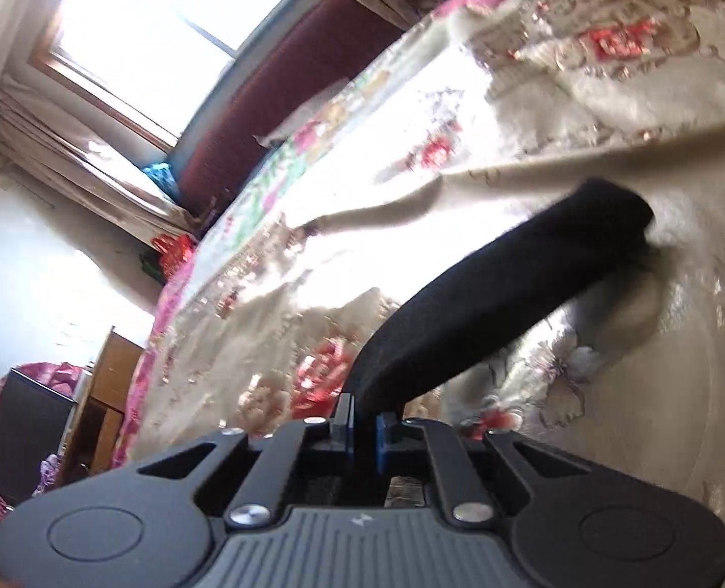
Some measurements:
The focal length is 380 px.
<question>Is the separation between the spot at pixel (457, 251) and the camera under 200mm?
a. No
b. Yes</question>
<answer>a.</answer>
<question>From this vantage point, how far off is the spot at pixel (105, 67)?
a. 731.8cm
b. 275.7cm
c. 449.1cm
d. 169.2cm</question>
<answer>d.</answer>
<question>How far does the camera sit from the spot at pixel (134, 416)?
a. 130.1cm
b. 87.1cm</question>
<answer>b.</answer>
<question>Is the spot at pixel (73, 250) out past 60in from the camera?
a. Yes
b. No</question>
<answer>a.</answer>
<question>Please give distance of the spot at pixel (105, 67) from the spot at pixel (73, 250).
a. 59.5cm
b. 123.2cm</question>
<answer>b.</answer>
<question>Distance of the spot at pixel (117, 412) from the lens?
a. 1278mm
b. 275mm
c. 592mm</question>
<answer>a.</answer>
